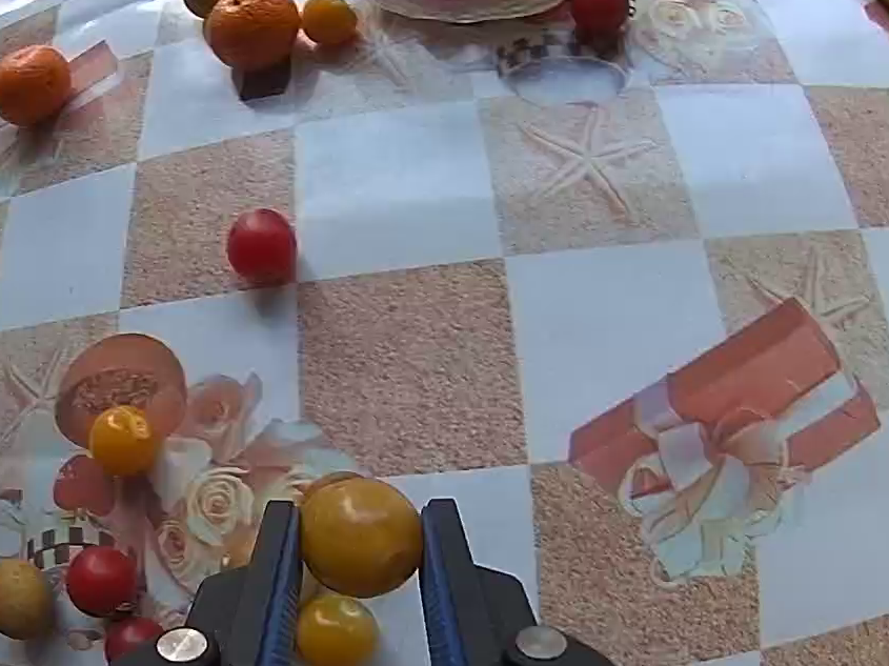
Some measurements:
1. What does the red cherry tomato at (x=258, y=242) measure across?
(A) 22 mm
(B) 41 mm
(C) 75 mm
A
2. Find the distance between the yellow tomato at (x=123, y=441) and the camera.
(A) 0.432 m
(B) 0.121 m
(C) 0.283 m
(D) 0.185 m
D
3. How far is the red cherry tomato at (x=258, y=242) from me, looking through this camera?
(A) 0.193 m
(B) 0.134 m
A
